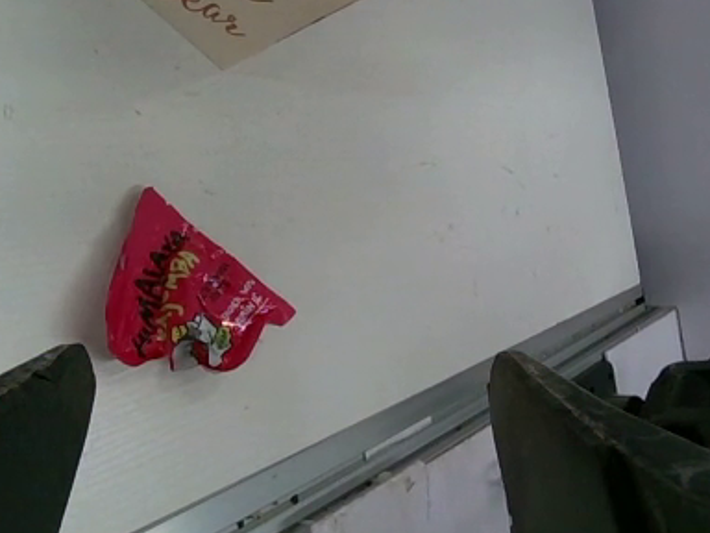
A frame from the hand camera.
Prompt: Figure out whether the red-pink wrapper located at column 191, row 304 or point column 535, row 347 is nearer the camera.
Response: The red-pink wrapper located at column 191, row 304

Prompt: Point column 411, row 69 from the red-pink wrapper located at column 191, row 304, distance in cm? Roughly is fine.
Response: 27 centimetres

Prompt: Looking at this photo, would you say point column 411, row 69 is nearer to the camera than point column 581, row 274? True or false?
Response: True

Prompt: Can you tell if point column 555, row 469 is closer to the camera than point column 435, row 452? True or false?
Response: True

